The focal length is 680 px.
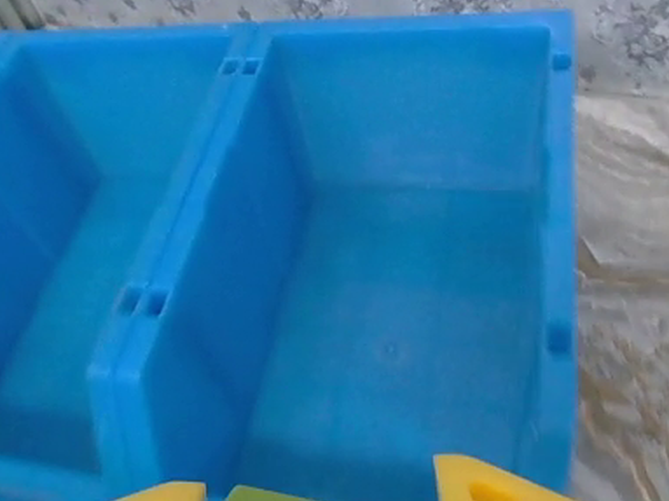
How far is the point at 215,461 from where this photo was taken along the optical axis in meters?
0.297

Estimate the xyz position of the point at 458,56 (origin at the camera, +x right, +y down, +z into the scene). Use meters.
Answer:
(0.059, -0.093, 0.330)

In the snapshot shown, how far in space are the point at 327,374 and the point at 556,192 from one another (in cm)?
15.1

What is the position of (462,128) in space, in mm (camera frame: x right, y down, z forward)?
(67, -65, 363)

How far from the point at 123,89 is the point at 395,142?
16.0 cm

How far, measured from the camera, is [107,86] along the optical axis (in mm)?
390

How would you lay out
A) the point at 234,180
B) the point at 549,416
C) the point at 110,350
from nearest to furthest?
the point at 549,416 < the point at 110,350 < the point at 234,180

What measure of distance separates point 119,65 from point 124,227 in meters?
0.104

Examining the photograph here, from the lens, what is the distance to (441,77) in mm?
341

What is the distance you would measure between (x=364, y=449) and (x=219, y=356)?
0.082 m

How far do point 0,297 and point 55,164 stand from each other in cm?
8.9

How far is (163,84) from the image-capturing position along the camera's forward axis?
0.380 metres

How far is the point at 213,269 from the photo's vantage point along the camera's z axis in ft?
0.946

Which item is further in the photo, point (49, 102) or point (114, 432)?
point (49, 102)

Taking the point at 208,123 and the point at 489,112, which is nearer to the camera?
the point at 208,123

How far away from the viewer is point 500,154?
371mm

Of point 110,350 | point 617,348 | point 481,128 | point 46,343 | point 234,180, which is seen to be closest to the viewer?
point 110,350

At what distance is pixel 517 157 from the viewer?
369mm

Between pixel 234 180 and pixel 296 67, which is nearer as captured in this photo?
pixel 234 180

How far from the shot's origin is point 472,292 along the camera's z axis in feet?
1.179

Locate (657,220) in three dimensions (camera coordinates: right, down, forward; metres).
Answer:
(0.173, -0.016, 0.372)

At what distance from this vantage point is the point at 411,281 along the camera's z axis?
370 millimetres
